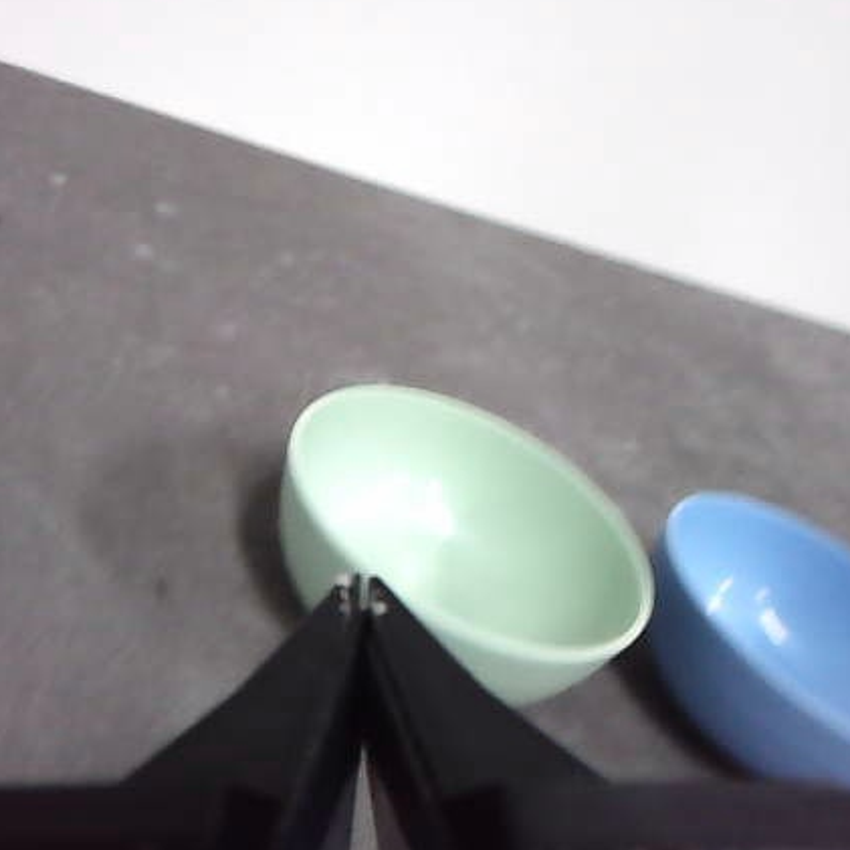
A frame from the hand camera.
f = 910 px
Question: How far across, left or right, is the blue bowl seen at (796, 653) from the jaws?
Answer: From here, 19.2 centimeters right.

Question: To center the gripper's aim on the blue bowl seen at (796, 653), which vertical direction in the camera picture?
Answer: Head down to aim at the blue bowl seen at (796, 653).

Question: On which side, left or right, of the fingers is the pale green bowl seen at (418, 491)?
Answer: Right for the pale green bowl seen at (418, 491).

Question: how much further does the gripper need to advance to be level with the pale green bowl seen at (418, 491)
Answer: Looks like 22.5 centimeters.

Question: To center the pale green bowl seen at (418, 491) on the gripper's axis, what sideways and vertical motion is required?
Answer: To line the gripper up with the pale green bowl seen at (418, 491) in its own frame, it should move 2.4 centimeters right and 8.5 centimeters down.

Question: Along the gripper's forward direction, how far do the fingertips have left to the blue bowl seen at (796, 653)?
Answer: I'd say 23.0 centimeters.

